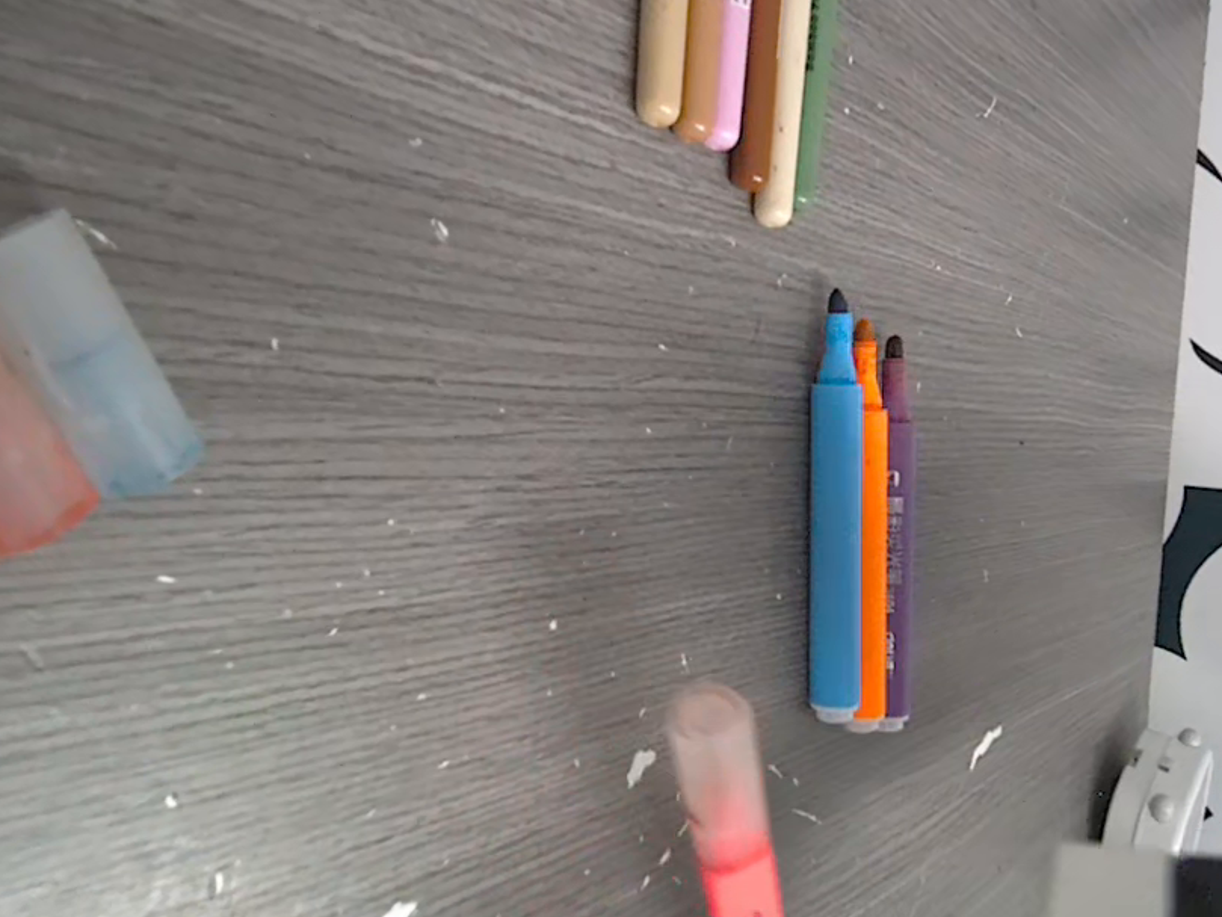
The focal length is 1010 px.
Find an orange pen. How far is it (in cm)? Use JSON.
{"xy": [872, 518], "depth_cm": 31.4}
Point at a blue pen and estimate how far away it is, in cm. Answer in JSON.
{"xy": [842, 405], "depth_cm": 30.1}
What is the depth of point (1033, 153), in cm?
43.5
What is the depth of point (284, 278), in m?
0.172
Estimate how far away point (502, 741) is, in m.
0.220
